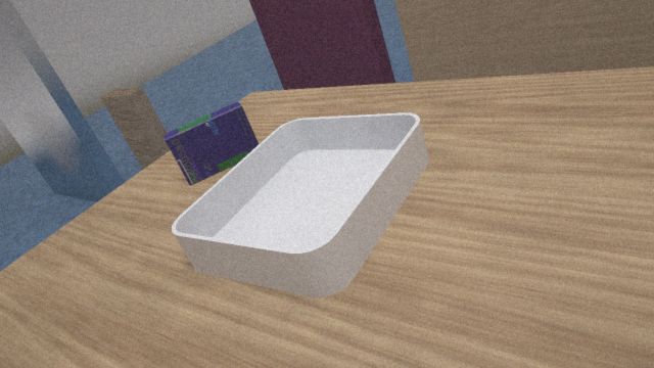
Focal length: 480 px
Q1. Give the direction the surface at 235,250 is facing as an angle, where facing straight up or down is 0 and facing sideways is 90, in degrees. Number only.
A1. 90

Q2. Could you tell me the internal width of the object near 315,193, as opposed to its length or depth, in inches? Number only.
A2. 4

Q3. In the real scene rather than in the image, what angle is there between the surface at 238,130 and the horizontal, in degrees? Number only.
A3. 90

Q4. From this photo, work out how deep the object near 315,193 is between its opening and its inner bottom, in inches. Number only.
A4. 1

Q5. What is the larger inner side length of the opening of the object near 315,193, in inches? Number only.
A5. 5

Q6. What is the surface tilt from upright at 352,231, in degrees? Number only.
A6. 0

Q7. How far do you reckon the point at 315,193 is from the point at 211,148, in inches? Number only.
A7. 4

